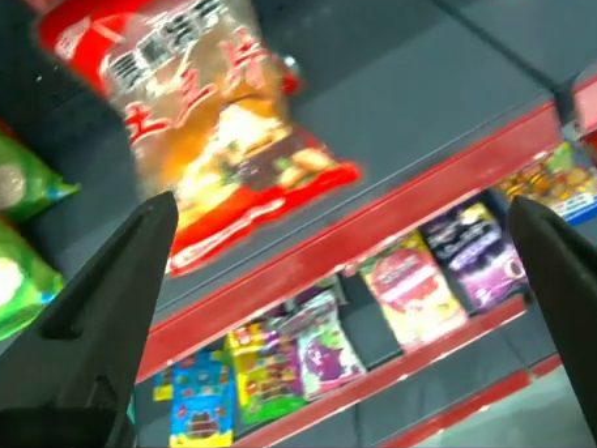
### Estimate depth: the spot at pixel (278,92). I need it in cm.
About 35.4 cm

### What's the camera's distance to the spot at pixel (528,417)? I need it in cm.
About 95.7 cm

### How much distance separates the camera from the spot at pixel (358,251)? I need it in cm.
About 34.4 cm

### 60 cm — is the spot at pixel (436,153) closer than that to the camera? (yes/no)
Yes

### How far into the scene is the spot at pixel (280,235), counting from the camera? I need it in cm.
About 34.5 cm

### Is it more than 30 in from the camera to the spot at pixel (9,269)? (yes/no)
No

